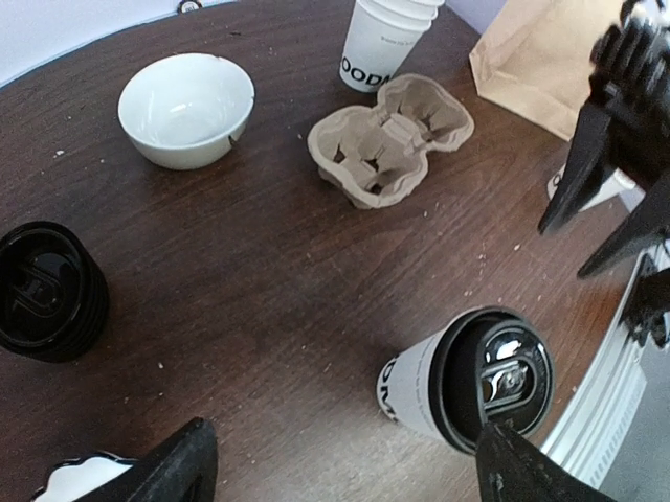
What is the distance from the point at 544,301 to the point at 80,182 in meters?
0.504

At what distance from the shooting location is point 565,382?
334 mm

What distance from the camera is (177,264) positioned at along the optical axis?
0.263 meters

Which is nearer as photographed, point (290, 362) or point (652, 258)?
point (290, 362)

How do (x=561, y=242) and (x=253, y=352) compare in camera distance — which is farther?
(x=561, y=242)

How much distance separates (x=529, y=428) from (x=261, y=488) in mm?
191

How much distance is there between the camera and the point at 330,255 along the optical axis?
1.004 feet

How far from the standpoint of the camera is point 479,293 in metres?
0.339

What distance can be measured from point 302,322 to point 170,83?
9.75 inches

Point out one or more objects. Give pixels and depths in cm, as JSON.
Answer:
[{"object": "pulp cup carrier", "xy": [389, 136], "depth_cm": 32.6}, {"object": "scalloped white dish", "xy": [74, 479], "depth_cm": 14.9}]

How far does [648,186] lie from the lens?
6.15 inches

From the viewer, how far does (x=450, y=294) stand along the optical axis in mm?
328

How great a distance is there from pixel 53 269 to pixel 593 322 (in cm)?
56.6

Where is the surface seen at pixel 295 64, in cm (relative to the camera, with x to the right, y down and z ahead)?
(-6.0, -24.3, 38.5)

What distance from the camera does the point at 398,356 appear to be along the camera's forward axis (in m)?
0.269

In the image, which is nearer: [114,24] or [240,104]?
[240,104]

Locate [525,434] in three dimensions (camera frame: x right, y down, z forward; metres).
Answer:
(0.100, 0.096, 0.162)

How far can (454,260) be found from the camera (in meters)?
0.343
